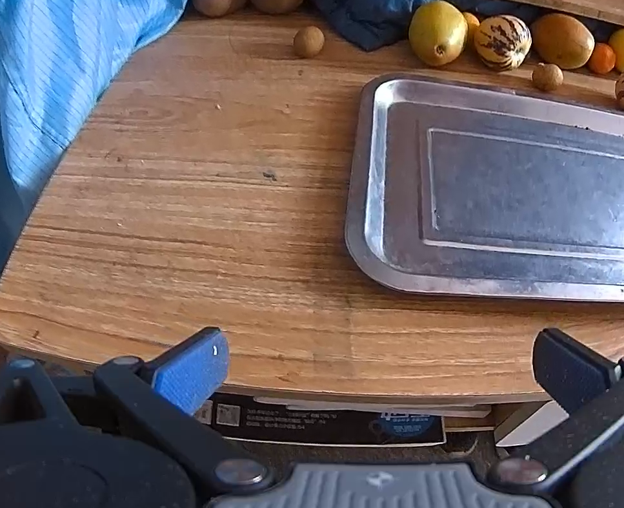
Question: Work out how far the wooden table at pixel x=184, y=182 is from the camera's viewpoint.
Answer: 309 mm.

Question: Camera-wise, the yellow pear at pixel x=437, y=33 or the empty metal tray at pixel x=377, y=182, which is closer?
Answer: The empty metal tray.

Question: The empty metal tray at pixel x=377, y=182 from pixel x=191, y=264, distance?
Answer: 128 mm.

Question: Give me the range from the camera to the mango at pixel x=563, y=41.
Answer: 385 mm.

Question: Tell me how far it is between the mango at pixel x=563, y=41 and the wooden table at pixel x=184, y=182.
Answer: 370 mm.

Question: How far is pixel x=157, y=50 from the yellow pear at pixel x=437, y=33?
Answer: 260 mm.

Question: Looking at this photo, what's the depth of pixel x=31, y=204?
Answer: 334 mm.

